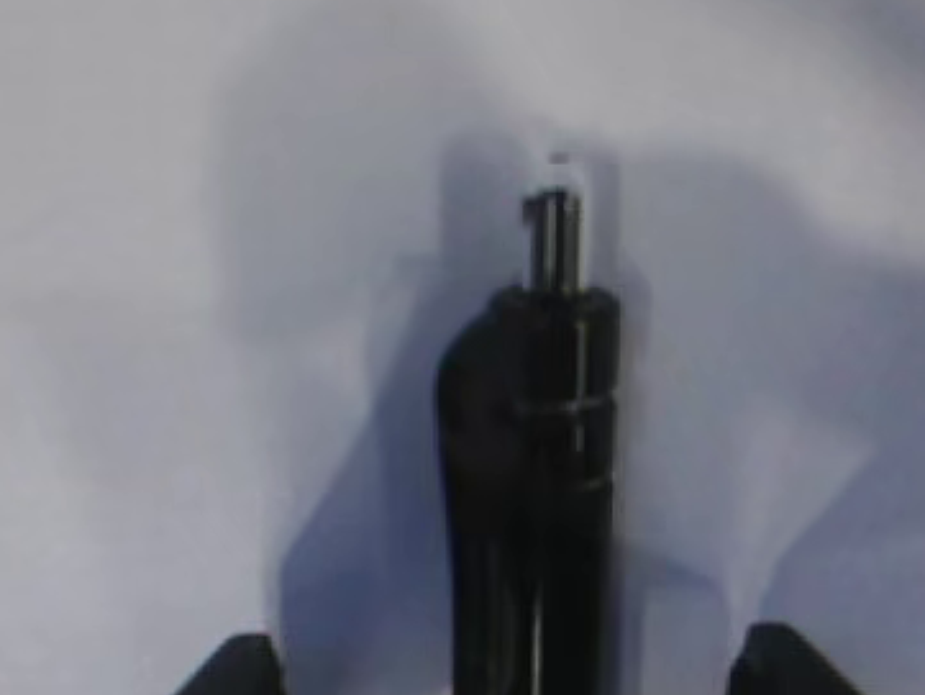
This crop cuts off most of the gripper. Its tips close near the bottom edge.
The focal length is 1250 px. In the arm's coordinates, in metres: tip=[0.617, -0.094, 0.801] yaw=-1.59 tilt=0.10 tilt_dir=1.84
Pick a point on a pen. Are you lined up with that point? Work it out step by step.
Pen: pixel (539, 609)
Where the gripper would land: (493, 666)
Error right in the image ≈ 0.004 m
Error up in the image ≈ 0.011 m
Image right, in the arm's axes = (cos(yaw), sin(yaw)) = (cos(-1.59), sin(-1.59)) = (-0.019, -1.000)
Image up, in the arm's axes = (-sin(yaw), cos(yaw)) = (1.000, -0.019)
Move = error right × image right + error up × image up = 0.004 × (-0.019, -1.000) + 0.011 × (1.000, -0.019) = (0.011, -0.004) m
Target = tip + move = (0.617, -0.094) + (0.011, -0.004) = (0.628, -0.098) m
Distance to move = √(0.011² + (-0.004)²) = 0.012 m
Lined up (within 0.02 m)? 0.012 < 0.02, so yes
